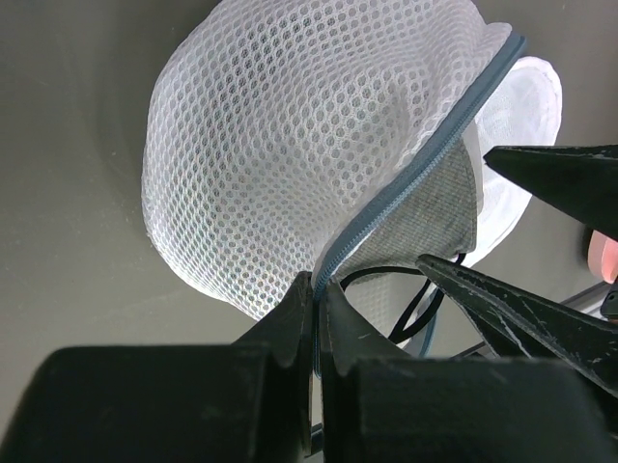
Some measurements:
Input: The grey-blue zipper sits on which side of the fingers, left or right?
(A) left
(B) right
Output: (B)
Input: Which way, and how far, should the hand shift sideways to be centered on the laundry bag at (x=323, y=129)?
Output: right 0.2 cm
Input: How far does the arm still need to advance before the fingertips are even with the grey-blue zipper?
Output: 0.6 cm
